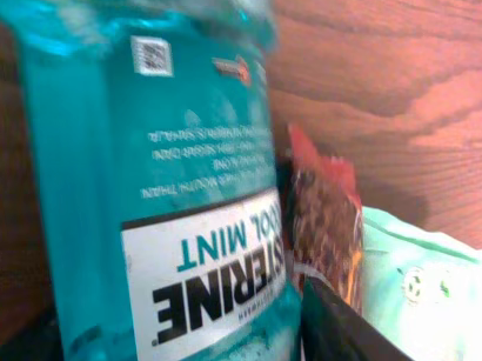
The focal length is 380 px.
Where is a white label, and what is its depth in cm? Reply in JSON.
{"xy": [205, 258], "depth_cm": 6.7}
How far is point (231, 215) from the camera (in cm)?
7.2
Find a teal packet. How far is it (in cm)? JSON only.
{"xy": [432, 285], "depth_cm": 14.2}
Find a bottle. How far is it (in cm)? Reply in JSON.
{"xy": [145, 40], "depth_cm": 6.4}
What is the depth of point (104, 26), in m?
0.06
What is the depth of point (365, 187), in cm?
16.9
